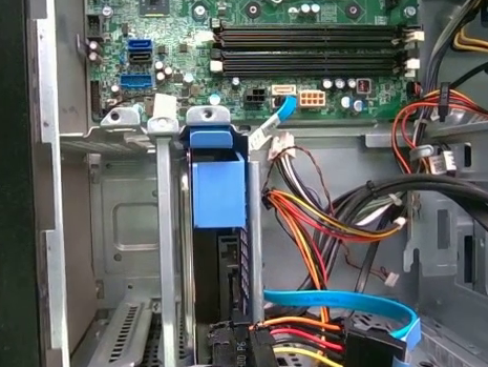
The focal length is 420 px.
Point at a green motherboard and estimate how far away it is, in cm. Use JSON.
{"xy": [238, 19], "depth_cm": 30.5}
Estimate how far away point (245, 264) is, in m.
0.18
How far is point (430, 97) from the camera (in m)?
0.29
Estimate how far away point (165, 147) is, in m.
0.17
